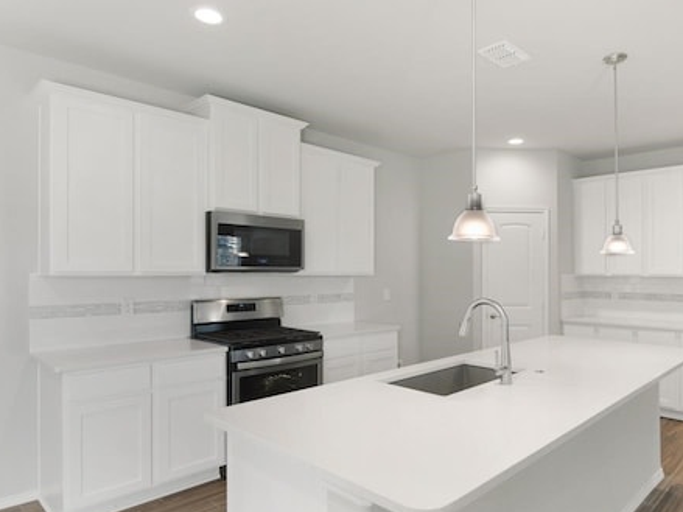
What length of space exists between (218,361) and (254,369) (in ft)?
0.78

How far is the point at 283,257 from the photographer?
12.8 ft

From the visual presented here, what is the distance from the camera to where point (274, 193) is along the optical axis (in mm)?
3833

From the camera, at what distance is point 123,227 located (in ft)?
10.5

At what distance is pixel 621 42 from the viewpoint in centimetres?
259

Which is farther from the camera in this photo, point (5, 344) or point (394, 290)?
point (394, 290)

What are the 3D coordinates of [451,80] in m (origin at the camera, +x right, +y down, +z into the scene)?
(0.73, -1.16, 3.28)

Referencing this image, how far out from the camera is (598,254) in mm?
5021

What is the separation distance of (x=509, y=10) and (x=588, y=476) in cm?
227

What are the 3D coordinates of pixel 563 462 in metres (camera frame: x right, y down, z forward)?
(0.97, 0.90, 2.09)

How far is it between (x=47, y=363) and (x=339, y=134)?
2914 millimetres

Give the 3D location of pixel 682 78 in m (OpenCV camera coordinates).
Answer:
(2.19, -1.14, 3.03)

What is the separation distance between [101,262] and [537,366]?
2.53m

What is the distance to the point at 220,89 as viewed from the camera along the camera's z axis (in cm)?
360

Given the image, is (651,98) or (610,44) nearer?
(610,44)

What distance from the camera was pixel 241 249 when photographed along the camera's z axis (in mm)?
3659

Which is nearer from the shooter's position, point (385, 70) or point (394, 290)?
point (385, 70)

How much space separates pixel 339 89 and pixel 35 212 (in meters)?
2.02

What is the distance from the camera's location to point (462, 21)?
2487mm

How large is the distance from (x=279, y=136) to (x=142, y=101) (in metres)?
0.91

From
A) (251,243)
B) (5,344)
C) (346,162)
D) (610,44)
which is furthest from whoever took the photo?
(346,162)

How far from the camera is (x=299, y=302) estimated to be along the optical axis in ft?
14.5

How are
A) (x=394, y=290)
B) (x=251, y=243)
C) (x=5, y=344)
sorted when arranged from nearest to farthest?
(x=5, y=344) < (x=251, y=243) < (x=394, y=290)
